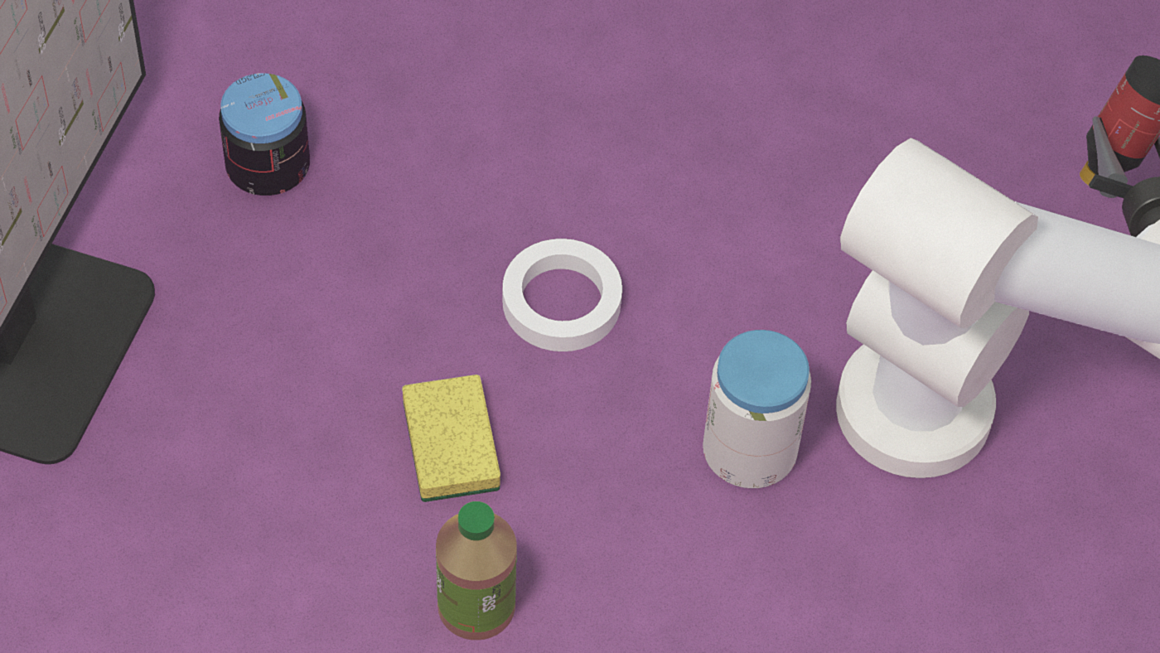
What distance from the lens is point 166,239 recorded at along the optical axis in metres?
2.47

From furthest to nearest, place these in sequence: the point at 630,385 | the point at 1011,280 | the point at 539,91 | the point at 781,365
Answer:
the point at 539,91
the point at 630,385
the point at 781,365
the point at 1011,280

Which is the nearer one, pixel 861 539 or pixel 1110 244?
pixel 1110 244

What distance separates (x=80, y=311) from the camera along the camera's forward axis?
240.8 cm

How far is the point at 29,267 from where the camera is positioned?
7.610 ft

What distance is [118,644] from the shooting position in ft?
7.32

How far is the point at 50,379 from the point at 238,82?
0.33 metres

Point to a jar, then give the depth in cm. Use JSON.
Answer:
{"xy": [264, 134], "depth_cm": 242.1}

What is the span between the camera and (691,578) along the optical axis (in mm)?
2284

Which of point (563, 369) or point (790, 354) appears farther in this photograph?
point (563, 369)

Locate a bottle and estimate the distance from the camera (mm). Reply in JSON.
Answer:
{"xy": [476, 573], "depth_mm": 2151}

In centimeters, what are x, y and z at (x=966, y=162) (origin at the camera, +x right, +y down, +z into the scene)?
(37.9, -16.1, 254.9)

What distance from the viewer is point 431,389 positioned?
235.2cm

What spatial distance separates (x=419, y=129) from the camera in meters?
2.55

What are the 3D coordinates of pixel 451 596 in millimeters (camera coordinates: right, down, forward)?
(-109, 227, 2191)

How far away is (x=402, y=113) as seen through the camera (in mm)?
2561

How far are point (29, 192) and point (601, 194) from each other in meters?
0.56

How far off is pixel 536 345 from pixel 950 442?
392 millimetres

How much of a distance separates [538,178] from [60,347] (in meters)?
0.49
